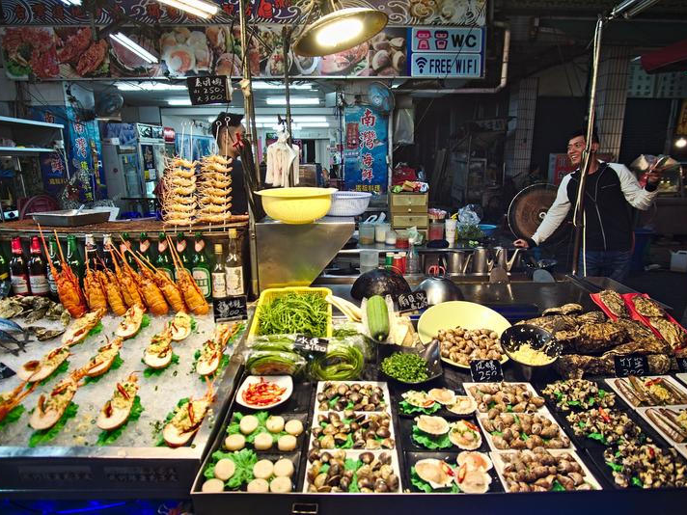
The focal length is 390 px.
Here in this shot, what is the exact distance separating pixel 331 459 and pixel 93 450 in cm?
89

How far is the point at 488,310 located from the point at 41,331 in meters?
2.67

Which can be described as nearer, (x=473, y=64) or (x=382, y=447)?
(x=382, y=447)

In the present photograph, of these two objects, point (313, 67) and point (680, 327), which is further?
point (313, 67)

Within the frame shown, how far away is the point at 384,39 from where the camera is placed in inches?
264

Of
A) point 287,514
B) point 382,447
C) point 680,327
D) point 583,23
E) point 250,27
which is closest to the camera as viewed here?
point 287,514

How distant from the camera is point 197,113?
1495 cm

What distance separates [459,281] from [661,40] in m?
7.59

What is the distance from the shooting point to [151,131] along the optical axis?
12.6m

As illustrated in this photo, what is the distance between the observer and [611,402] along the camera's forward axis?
173 centimetres

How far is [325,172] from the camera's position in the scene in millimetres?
11009

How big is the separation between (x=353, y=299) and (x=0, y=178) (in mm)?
7615

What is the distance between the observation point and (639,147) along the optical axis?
9.80 metres

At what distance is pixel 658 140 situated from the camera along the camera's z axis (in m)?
9.68

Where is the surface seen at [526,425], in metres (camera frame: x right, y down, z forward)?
(0.77, 0.71, 1.62)

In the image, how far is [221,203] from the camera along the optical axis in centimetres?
265

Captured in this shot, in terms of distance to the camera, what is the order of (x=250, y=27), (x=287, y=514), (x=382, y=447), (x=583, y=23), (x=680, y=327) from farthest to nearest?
(x=583, y=23)
(x=250, y=27)
(x=680, y=327)
(x=382, y=447)
(x=287, y=514)

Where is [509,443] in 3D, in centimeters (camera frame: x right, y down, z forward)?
(67, 75, 155)

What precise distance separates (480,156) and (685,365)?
11.1 metres

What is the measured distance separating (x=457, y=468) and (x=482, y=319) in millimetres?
1117

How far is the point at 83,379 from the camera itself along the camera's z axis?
194 centimetres

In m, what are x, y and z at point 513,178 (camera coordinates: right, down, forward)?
(4.87, -2.24, 11.00)
